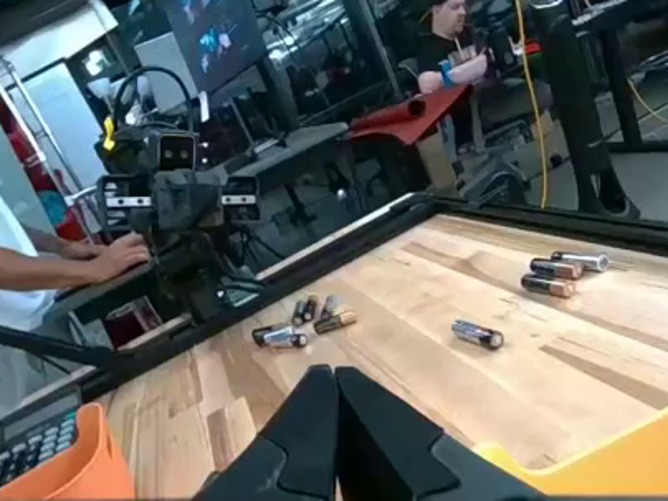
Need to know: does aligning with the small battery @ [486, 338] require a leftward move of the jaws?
No.
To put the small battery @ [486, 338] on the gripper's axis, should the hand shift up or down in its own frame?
Down.
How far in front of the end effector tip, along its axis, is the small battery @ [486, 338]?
~29.8 centimetres.
